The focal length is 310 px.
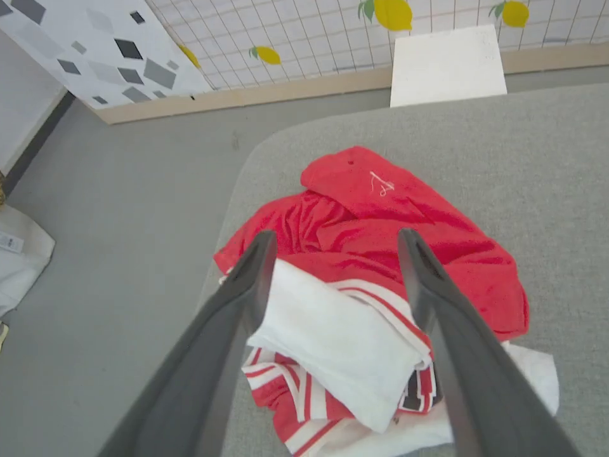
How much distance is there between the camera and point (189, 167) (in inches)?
38.23

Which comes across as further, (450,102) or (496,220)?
(450,102)

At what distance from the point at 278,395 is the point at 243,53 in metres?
0.837

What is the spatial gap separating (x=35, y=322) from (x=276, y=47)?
1.017 m

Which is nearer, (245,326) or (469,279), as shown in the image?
(245,326)

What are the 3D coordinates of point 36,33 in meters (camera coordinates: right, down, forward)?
(-0.743, -0.538, 0.844)

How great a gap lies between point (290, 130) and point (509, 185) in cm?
25.3

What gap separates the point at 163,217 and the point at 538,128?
2.954 feet

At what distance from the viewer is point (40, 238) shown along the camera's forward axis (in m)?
0.988

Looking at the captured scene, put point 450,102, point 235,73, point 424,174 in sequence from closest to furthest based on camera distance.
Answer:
point 424,174 → point 450,102 → point 235,73

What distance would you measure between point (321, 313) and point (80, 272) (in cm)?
100.9

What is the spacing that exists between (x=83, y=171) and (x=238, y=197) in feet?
3.618

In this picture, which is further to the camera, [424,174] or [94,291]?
[94,291]

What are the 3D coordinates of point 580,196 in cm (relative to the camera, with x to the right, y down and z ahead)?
(20.0, -2.3, 20.5)

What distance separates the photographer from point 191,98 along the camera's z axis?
0.993 meters

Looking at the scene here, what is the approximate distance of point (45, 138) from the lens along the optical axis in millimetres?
1361

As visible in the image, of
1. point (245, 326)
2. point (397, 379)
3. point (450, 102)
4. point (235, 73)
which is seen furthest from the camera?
point (235, 73)

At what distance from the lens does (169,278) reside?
0.807 m

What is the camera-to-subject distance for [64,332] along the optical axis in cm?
85.3

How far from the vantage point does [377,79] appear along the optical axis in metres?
0.808

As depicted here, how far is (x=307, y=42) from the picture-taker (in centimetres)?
74.2

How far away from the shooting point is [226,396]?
0.066 m

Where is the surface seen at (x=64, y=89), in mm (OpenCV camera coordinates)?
(-1059, -615, 1374)
